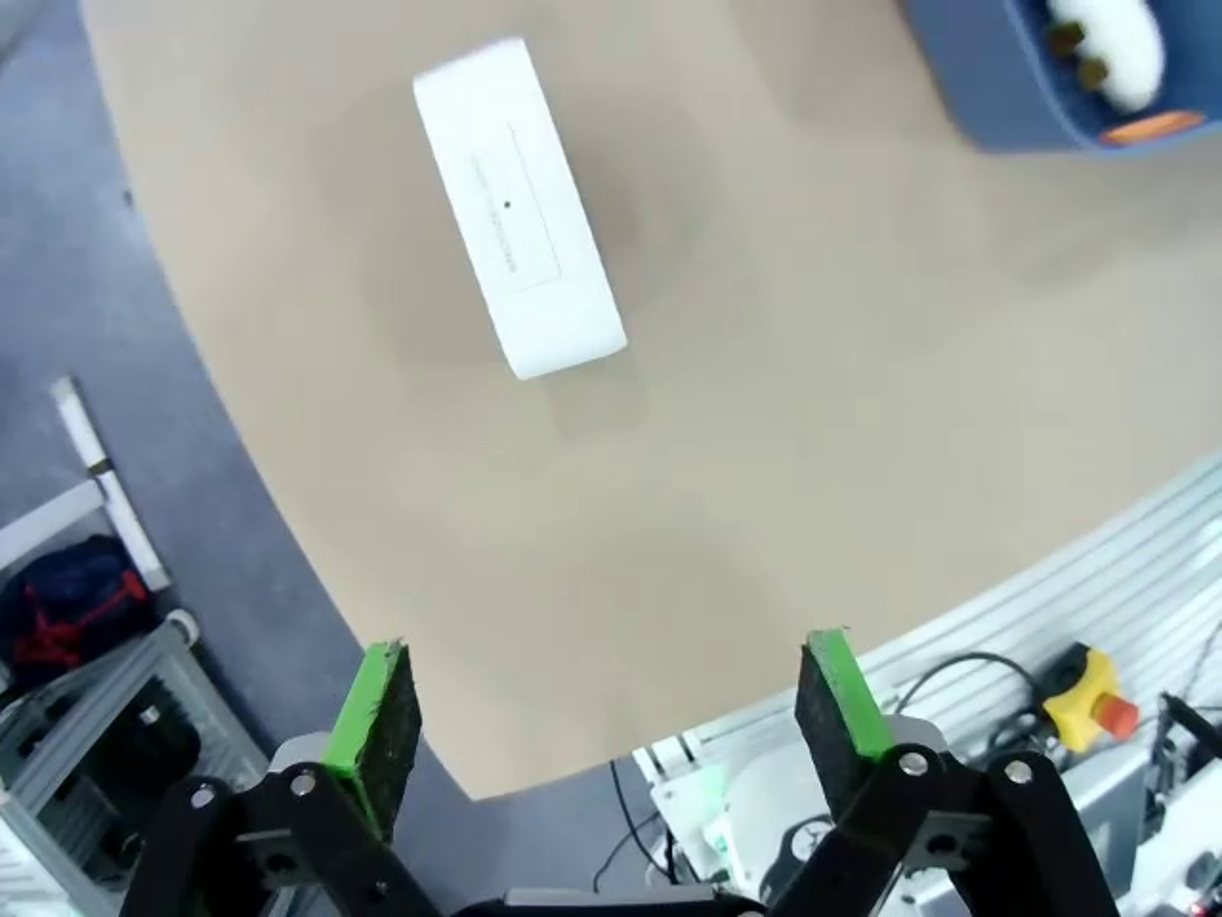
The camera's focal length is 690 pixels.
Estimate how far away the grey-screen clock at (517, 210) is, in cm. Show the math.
Physical size ≈ 4.7 cm
Edges: (461, 231), (578, 189)
Size in pixels = sqrt((578 - 461)^2 + (231 - 189)^2) = 124 px
Distance from the camera = focal length * physical size / size in pixels = 690 * 4.7 / 124 = 26.2 cm
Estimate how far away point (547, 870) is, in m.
1.61
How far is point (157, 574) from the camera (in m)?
1.26
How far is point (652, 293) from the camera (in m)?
0.33
